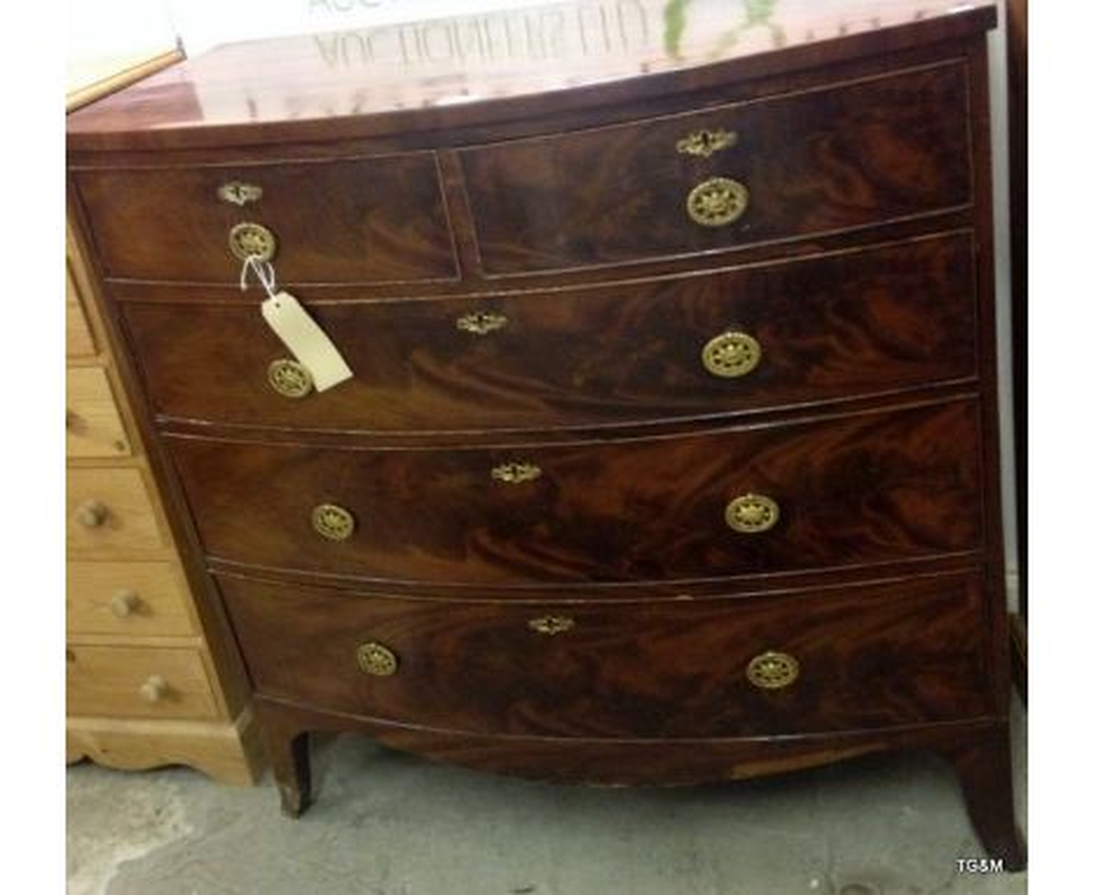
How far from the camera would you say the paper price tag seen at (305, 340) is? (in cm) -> 177.8 cm
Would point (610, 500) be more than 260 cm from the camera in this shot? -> no
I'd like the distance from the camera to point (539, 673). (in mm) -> 1932 mm
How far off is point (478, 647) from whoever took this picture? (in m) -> 1.937 m
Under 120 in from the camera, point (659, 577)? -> yes
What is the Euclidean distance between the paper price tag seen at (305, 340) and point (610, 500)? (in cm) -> 36.1 cm
